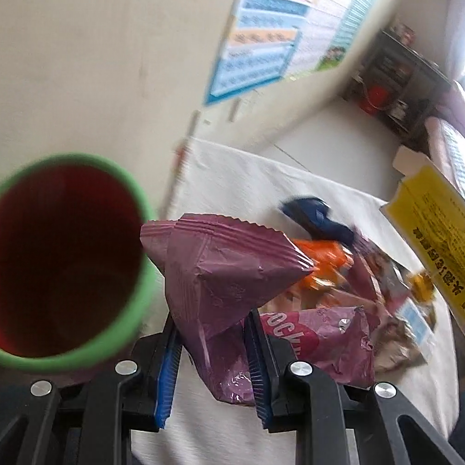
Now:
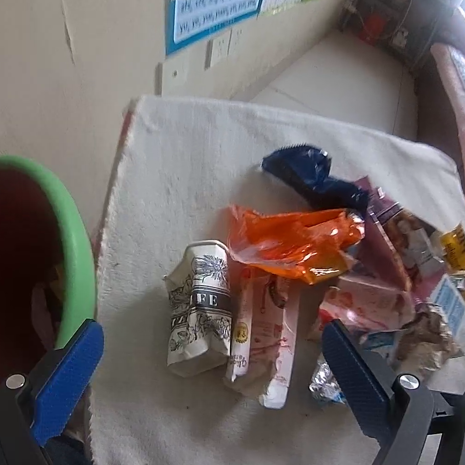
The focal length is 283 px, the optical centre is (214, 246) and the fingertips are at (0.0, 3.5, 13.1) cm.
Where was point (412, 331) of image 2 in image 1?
[384, 334]
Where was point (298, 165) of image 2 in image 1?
[307, 210]
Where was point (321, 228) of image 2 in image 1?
[321, 252]
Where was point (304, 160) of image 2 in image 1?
[311, 208]
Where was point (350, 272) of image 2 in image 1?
[340, 287]
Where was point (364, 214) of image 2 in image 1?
[351, 248]
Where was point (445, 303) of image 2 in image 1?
[410, 321]
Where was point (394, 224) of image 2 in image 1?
[373, 257]
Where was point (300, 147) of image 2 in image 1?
[310, 198]
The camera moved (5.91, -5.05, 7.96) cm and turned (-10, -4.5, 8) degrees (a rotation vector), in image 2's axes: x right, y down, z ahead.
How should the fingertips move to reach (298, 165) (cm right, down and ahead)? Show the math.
Match in image 1: (307, 210)
Lens distortion: small
Corrected for the turn = (307, 210) rotated by (10, 4.5, -8) degrees = (327, 141)
Parallax in x = 327 - 298 = 29 px
Pixels from centre = 327 - 214 = 113 px
Depth = (focal length × move right - pixels from centre × move ahead) / parallax = (283 × 5.91 - 113 × 7.96) / 29 = (1672.53 - 899.48) / 29 = 773.05 / 29 = 26.7 cm
Right of the camera ≈ 8.4 cm
Down from the camera ≈ -8.0 cm
Offset = (right, down, depth) - fingertips = (8.4, -8.0, 26.7) - (0.0, 3.5, 13.1) = (8.4, -11.5, 13.6) cm
Between the fingers? no
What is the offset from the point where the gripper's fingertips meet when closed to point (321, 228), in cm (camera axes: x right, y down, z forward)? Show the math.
Match in image 1: (321, 252)
Lens distortion: small
Corrected for the turn = (321, 252) rotated by (10, 4.5, -8) degrees = (345, 184)
Parallax in y = 184 - 228 = -44 px
Pixels from centre = 184 - 246 = -62 px
Depth = (focal length × move down - pixels from centre × move ahead) / parallax = (283 × (-5.05) - (-62) × 7.96) / (-44) = (-1429.15 - (-493.52)) / (-44) = -935.63 / (-44) = 21.3 cm
Right of the camera ≈ 8.5 cm
Down from the camera ≈ -1.4 cm
Offset = (right, down, depth) - fingertips = (8.5, -1.4, 21.3) - (0.0, 3.5, 13.1) = (8.5, -4.9, 8.2) cm
Between the fingers? no
